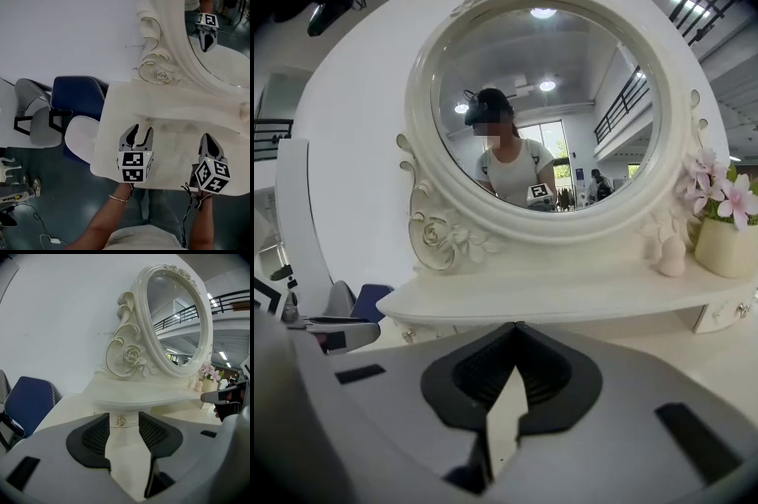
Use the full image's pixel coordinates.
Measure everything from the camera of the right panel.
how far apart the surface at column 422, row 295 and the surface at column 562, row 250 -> That's roughly 25.9 cm.
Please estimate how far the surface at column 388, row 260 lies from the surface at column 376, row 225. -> 11.3 cm or so.
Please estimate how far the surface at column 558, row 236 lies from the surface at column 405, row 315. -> I get 26.2 cm.
